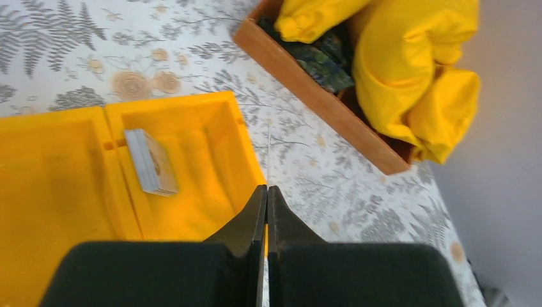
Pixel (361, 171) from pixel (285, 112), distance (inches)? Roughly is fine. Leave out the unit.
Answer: 6
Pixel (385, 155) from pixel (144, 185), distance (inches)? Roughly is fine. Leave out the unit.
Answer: 14
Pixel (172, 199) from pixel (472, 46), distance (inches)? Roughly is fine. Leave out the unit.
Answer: 22
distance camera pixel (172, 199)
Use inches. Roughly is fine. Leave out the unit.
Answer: 12
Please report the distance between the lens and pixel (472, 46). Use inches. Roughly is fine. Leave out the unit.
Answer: 20
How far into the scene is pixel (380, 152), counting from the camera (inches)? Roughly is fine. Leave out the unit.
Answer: 18
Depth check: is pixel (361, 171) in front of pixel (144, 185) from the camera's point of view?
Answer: no
